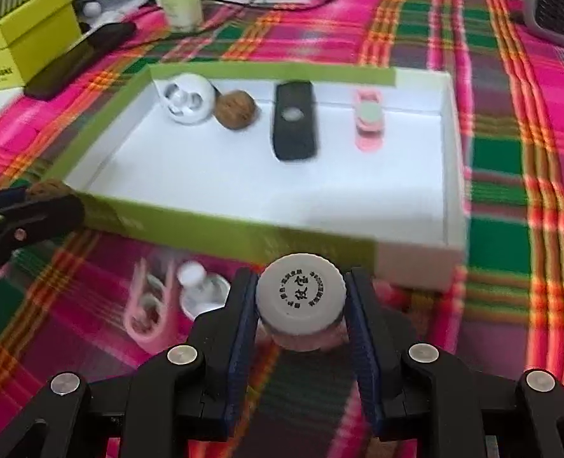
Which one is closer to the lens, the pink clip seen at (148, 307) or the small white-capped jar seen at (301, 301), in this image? The small white-capped jar
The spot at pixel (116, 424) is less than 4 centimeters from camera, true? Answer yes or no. No
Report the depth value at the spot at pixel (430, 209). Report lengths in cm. 20.7 centimeters
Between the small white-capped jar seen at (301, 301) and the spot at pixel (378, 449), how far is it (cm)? 8.1 centimeters
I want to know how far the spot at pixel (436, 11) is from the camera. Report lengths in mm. 386 millimeters
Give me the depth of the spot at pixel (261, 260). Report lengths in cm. 19.6 centimeters
